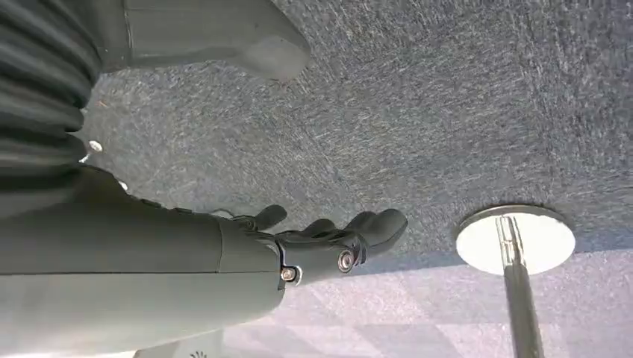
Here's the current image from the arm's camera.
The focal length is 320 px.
(1) Tell me whether the surface at x=308, y=328 is closer to the camera than the surface at x=374, y=135.
Solution: No.
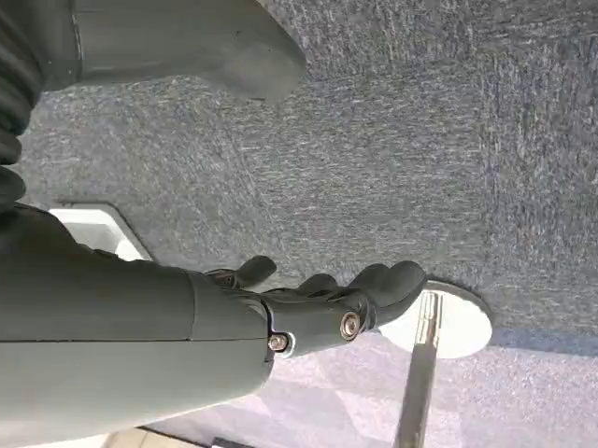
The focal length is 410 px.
(2) Tell me whether the surface at x=421, y=395 is closer to the camera than the surface at x=519, y=404.
Solution: Yes.
